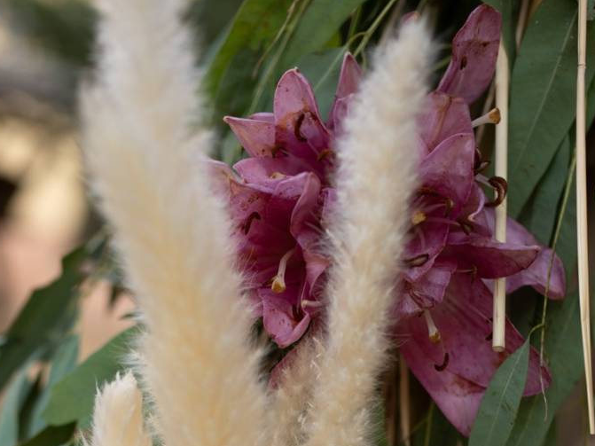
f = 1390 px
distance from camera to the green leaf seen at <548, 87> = 91.5 centimeters
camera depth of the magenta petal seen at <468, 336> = 87.0 centimeters
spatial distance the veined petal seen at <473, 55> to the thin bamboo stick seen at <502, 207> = 9.6 centimeters
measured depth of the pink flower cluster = 81.8 centimeters
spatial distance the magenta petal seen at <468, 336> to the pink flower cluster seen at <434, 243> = 8.3 centimeters
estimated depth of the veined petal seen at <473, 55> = 86.5 centimeters
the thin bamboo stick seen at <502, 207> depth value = 85.5 centimeters
